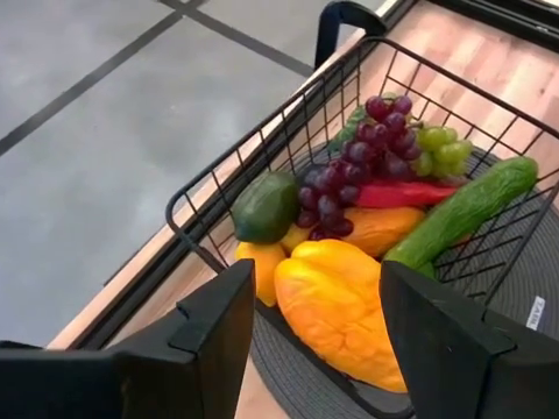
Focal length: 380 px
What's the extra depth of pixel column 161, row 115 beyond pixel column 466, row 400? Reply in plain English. Depth difference is 154.8cm.
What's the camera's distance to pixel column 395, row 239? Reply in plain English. That's 34.5cm.
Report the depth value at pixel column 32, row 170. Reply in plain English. Looks like 149.2cm.
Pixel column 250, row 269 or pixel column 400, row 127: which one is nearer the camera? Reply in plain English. The nearer one is pixel column 250, row 269.
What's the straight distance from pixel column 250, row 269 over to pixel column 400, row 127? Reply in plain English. About 24.9cm, straight-line.
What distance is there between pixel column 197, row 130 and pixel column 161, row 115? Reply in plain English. About 18.4cm apart.
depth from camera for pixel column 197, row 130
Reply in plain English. That's 156.7cm.
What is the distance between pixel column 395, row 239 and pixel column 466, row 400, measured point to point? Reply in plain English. Best guess: 29.0cm.
